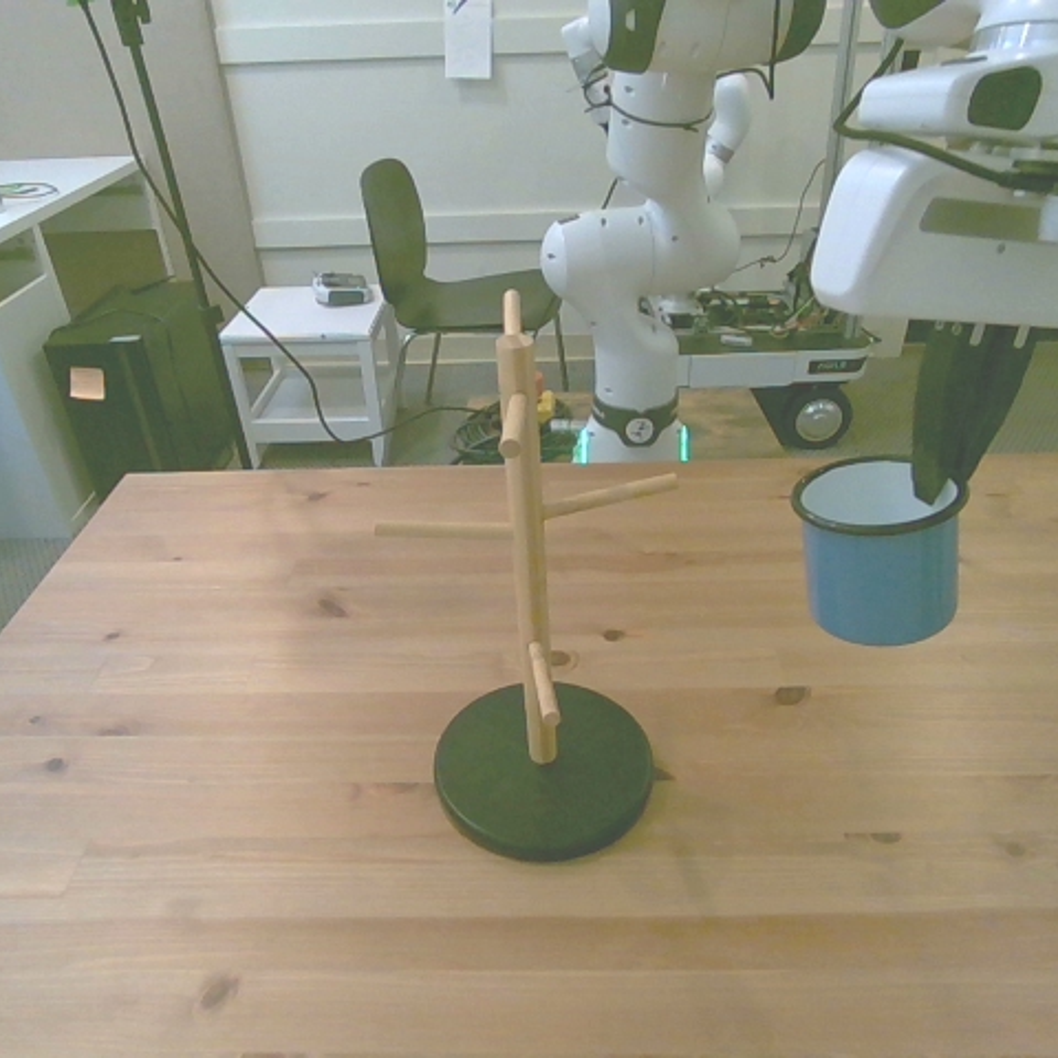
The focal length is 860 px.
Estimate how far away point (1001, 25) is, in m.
0.382
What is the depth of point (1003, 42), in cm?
37.7
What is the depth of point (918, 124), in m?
0.370
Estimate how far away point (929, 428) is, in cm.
46.1
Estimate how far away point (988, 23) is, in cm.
38.8
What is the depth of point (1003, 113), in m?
0.361
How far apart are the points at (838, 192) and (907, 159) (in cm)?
3.9
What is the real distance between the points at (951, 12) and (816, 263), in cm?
14.5
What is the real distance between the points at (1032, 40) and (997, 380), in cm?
15.6
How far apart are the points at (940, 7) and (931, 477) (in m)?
0.233
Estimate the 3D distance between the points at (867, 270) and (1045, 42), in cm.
11.3
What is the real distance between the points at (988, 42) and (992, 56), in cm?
0.8
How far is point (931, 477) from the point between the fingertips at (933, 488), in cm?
1.8
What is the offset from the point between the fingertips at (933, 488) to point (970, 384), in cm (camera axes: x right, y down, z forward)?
0.1, -5.2, -3.8
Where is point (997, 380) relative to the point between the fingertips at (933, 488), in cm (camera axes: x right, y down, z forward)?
1.6, -5.5, -3.5
